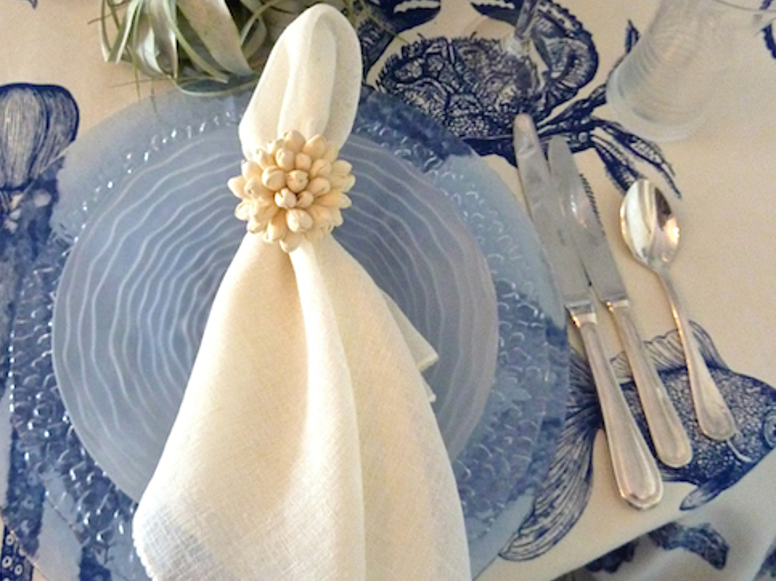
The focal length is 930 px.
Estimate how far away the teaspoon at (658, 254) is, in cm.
51.8
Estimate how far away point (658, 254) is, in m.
0.51
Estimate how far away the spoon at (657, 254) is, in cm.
51.8
